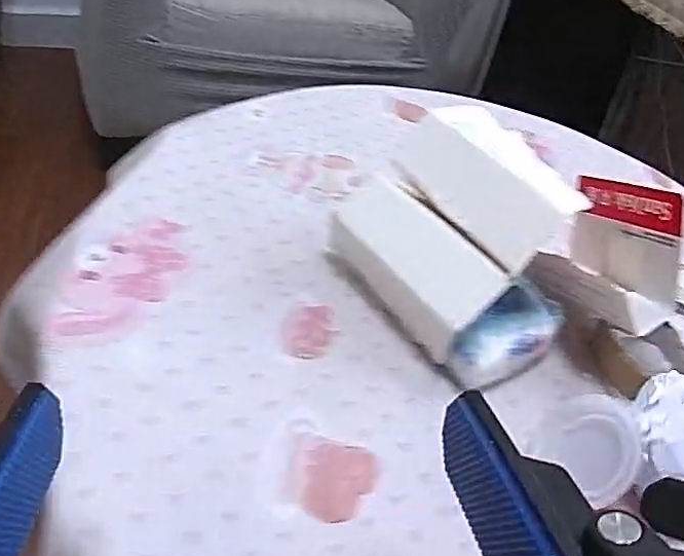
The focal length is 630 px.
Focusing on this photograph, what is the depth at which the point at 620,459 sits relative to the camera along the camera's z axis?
198 mm

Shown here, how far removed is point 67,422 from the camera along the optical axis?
17.8cm

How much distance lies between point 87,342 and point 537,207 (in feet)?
0.535

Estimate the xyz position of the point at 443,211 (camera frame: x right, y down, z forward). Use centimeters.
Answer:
(3.8, -2.5, 23.6)

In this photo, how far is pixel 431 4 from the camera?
1.107m

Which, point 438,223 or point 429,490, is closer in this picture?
point 429,490

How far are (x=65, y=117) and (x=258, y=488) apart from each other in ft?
4.182

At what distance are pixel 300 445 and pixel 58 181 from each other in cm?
104.3

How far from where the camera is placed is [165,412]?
193 mm

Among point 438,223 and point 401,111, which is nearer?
point 438,223

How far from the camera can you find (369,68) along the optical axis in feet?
3.671

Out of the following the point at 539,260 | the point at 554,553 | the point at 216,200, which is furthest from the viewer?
the point at 216,200

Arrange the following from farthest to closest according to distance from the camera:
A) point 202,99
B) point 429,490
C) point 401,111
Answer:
point 202,99 > point 401,111 > point 429,490

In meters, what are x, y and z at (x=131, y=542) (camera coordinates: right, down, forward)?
(-0.055, 0.074, 0.157)

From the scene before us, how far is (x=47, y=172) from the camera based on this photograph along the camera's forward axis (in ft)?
3.584

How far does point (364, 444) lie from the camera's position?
0.206 meters

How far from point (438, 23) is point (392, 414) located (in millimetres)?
1062

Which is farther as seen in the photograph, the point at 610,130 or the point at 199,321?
the point at 610,130

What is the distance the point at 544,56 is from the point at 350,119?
138.8cm

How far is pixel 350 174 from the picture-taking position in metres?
0.332

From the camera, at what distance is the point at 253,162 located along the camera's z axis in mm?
315

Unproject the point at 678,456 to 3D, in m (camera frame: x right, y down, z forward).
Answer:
(0.118, 0.062, 0.190)

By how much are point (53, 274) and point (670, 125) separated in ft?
5.587
